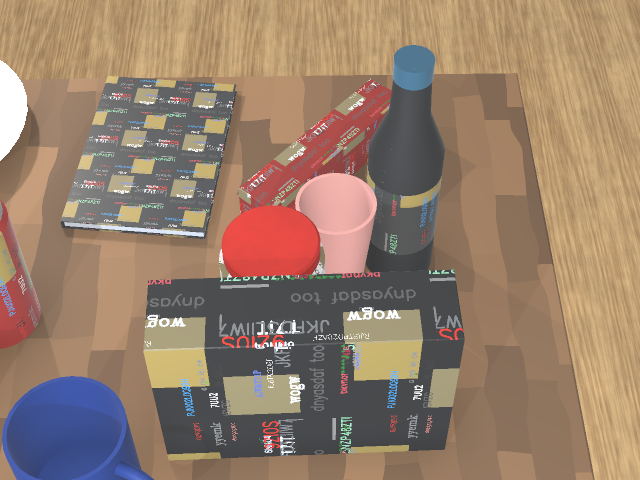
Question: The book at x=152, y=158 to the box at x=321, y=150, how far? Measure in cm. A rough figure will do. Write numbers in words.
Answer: seventeen centimetres

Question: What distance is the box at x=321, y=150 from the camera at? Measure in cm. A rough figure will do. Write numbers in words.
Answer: ninety-eight centimetres

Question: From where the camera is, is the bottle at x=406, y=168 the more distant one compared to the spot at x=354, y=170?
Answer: no

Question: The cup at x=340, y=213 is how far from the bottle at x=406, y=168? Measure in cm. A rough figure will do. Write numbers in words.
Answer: ten centimetres

